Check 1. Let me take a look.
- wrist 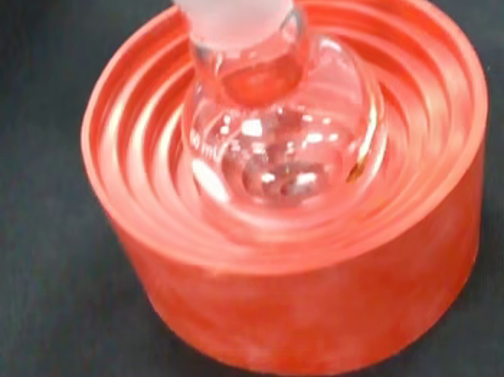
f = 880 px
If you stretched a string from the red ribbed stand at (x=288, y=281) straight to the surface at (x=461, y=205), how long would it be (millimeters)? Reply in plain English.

Straight line: 44mm.

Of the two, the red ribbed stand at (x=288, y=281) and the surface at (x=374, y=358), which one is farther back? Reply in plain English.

The surface at (x=374, y=358), it's more distant.

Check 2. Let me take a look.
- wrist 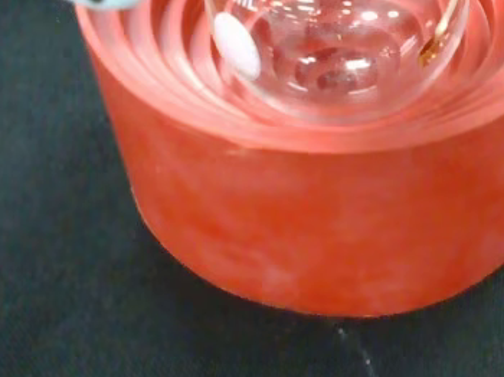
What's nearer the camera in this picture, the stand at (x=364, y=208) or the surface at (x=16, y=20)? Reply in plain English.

The stand at (x=364, y=208) is in front.

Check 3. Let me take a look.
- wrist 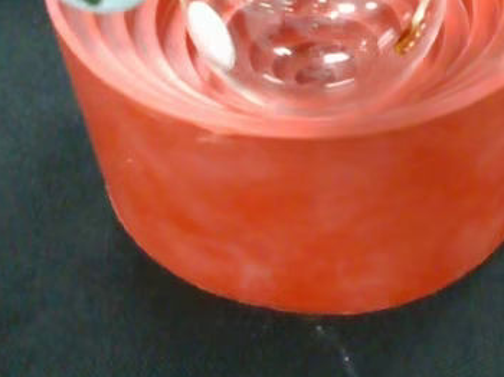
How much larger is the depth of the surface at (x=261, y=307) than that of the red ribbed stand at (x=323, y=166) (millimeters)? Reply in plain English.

The surface at (x=261, y=307) sits 33mm further back.

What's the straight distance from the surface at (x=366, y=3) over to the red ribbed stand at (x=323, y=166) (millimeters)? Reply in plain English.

~34mm

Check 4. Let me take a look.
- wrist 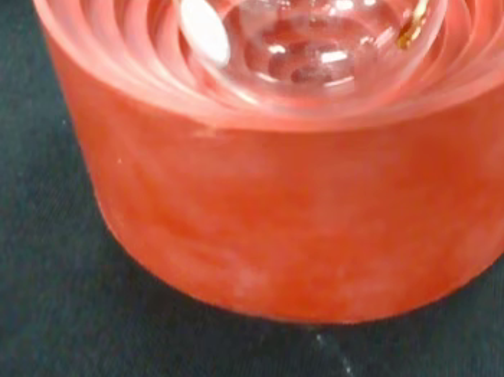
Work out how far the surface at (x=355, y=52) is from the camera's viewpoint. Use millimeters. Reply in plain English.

144mm or so.

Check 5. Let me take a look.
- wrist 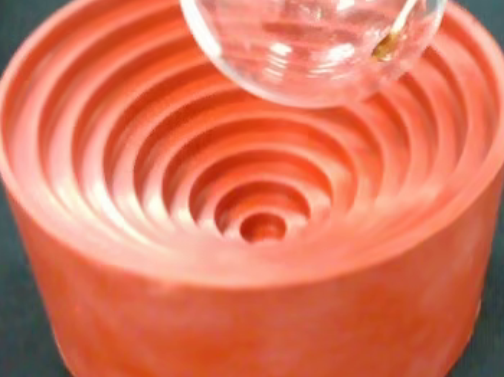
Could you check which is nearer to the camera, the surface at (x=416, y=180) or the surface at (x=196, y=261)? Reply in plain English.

It looks like the surface at (x=196, y=261) is nearer.

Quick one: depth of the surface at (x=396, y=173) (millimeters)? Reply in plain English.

Estimated at 168mm.

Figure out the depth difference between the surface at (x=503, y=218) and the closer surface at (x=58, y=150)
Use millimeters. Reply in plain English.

Around 37mm deeper.

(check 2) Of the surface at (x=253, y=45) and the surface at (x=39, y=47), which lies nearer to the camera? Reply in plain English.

The surface at (x=253, y=45) is nearer the lens.

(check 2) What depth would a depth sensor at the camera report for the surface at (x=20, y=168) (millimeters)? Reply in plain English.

The depth is 192mm.

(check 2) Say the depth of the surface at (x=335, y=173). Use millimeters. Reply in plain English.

Approximately 132mm.

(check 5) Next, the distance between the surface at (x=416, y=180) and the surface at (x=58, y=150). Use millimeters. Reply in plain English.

Roughly 66mm in a straight line.

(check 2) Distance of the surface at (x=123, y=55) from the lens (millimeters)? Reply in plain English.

Depth: 149mm.

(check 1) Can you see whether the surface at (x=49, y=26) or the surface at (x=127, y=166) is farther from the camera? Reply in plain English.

That would be the surface at (x=49, y=26).

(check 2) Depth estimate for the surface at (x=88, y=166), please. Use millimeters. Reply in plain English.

It's 192mm away.

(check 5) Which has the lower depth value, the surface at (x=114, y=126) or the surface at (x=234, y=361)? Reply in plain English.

Looks like the surface at (x=234, y=361).

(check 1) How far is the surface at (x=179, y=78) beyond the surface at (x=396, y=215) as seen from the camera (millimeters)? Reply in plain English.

That's about 41mm.

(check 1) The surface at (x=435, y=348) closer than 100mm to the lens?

no

